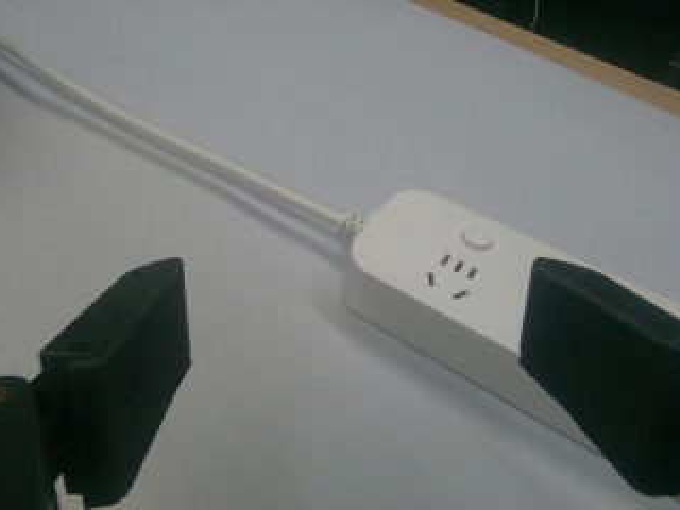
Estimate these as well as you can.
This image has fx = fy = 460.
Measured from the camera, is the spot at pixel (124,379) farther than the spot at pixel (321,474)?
no
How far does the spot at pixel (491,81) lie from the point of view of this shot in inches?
around 15.6 inches
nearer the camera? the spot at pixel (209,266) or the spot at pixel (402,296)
the spot at pixel (402,296)
